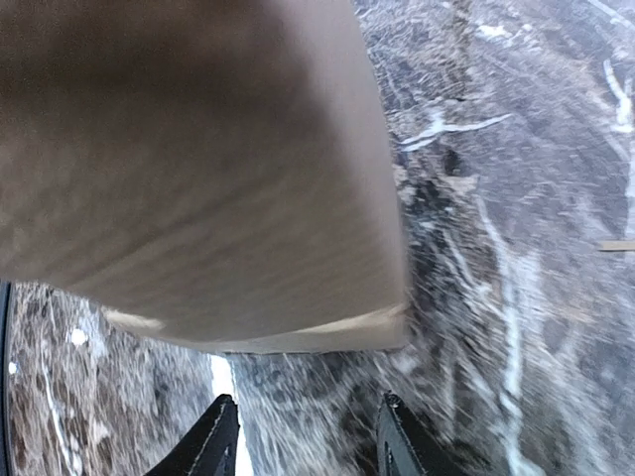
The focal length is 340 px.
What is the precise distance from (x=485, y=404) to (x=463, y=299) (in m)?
0.046

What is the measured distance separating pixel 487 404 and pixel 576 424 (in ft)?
0.144

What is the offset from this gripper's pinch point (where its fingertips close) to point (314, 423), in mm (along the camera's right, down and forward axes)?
(2, 26, 36)

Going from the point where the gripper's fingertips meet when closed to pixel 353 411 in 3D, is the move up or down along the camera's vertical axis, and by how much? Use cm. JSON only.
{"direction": "down", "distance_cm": 1.9}

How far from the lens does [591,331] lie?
10.9 cm

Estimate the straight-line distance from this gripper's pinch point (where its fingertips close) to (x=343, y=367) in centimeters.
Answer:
4.6

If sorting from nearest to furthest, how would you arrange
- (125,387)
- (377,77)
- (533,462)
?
(533,462) → (125,387) → (377,77)

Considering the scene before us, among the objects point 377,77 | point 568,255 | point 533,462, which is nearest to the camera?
point 533,462

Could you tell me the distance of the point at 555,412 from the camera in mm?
101

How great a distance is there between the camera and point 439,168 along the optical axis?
0.165 m

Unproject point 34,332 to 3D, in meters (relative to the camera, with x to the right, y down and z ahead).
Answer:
(-0.216, 0.074, 0.201)

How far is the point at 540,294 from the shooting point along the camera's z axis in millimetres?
124

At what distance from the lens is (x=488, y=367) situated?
4.70 inches

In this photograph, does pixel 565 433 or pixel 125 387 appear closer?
pixel 565 433

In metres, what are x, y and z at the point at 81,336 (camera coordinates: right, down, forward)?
(-0.150, 0.065, 0.184)

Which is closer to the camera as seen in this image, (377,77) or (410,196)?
(410,196)

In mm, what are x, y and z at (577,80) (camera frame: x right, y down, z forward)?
(183, -107, 162)

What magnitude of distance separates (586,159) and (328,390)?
18.1cm

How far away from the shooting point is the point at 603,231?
0.406 feet

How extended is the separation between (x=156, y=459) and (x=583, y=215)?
0.817 feet

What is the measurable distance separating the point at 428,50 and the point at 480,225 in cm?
14.2

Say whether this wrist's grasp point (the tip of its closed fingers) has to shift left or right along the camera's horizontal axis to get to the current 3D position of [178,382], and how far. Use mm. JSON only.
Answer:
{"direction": "left", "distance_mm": 67}

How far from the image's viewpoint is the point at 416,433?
0.070 metres

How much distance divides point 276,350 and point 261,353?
1.2 centimetres

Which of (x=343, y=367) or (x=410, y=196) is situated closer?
(x=343, y=367)

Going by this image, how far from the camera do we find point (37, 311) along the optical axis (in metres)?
0.208

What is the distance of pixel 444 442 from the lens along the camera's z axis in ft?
0.366
